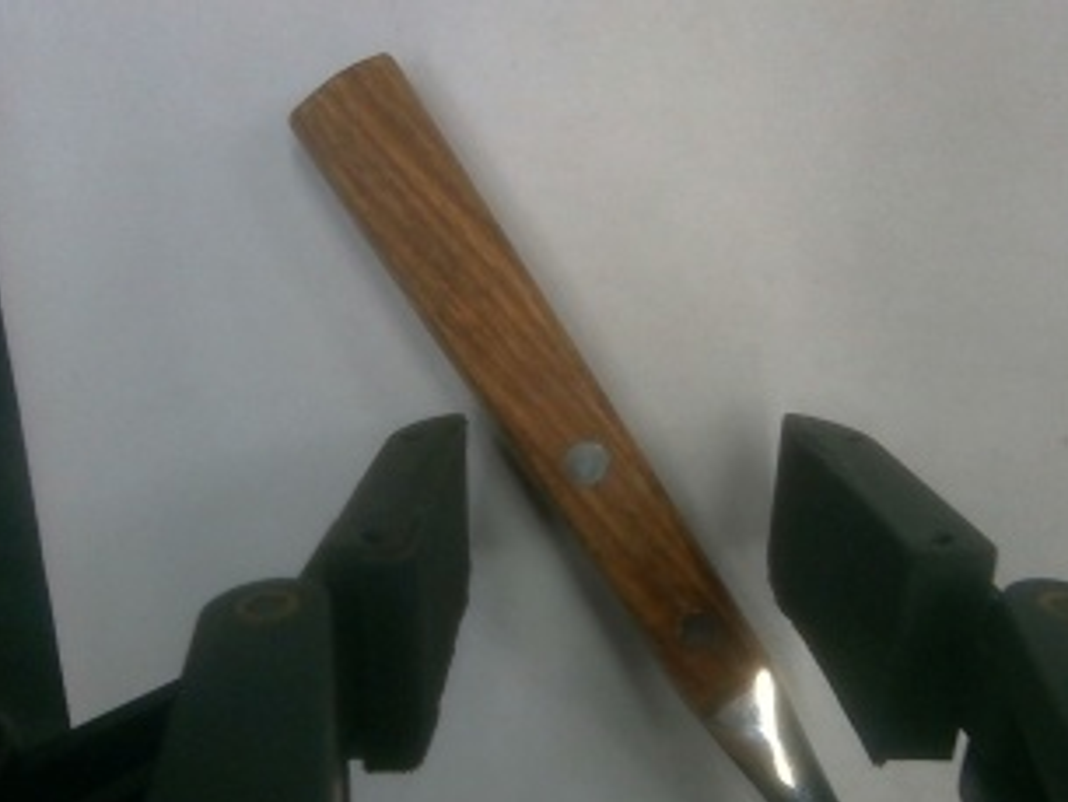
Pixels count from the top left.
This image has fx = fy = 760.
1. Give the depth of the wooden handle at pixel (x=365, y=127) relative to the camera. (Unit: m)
Roughly 0.102 metres.
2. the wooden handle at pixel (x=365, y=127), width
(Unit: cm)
Maybe 1.4 centimetres.
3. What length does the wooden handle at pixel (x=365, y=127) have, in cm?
Around 9.8 centimetres, longest side.
